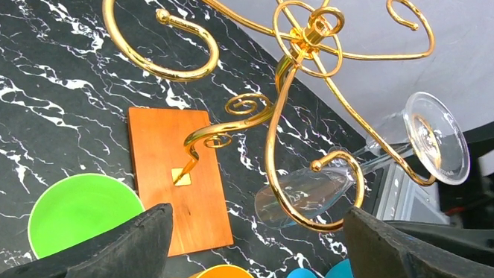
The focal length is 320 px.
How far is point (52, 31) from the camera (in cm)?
44.9
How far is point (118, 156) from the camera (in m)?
0.44
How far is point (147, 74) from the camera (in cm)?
50.3
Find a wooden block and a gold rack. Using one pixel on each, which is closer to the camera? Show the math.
Wooden block: pixel (161, 127), depth ≈ 46.3 cm
Gold rack: pixel (305, 37), depth ≈ 20.7 cm
Comparison: 20.7 < 46.3
Answer: gold rack
